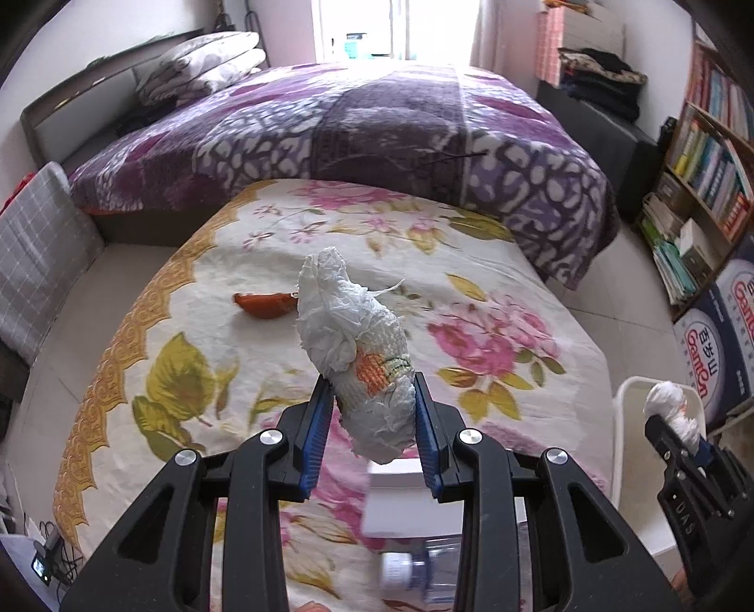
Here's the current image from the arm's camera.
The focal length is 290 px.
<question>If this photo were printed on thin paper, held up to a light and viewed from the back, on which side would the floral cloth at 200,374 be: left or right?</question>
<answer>right</answer>
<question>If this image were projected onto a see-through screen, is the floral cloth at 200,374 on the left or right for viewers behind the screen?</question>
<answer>right</answer>
